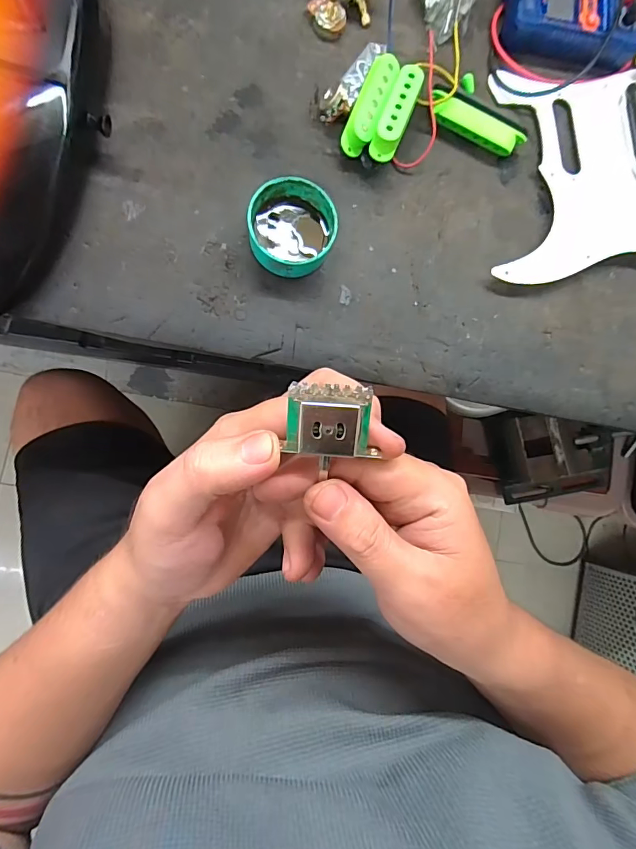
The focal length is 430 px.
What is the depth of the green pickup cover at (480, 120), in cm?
33.1
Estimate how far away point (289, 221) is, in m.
0.29
